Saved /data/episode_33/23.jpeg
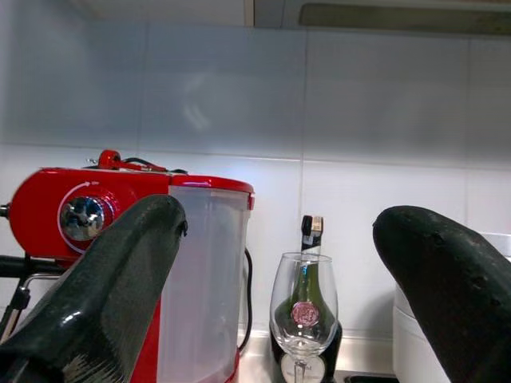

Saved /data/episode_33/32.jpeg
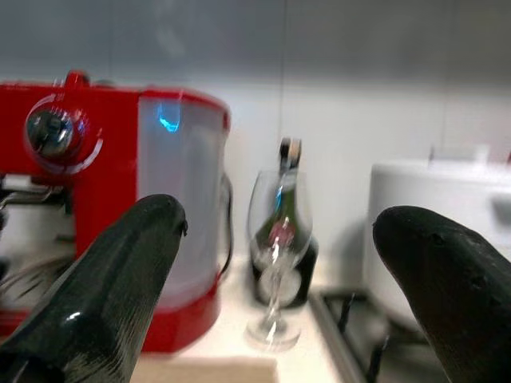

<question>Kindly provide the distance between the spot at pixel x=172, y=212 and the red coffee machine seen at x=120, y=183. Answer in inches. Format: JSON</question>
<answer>{"estimate_in": 9.8}</answer>
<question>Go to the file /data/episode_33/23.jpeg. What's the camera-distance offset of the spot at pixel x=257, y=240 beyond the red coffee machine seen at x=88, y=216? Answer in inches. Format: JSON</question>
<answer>{"estimate_in": 9.3}</answer>
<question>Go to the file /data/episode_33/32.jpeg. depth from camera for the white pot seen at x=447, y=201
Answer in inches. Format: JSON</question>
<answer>{"estimate_in": 12.1}</answer>
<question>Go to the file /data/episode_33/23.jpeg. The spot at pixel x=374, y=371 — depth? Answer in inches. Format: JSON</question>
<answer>{"estimate_in": 19.0}</answer>
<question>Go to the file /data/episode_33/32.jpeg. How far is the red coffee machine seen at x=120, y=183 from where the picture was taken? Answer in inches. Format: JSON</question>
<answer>{"estimate_in": 12.4}</answer>
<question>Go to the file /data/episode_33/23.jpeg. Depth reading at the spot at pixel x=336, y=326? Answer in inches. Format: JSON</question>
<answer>{"estimate_in": 15.4}</answer>
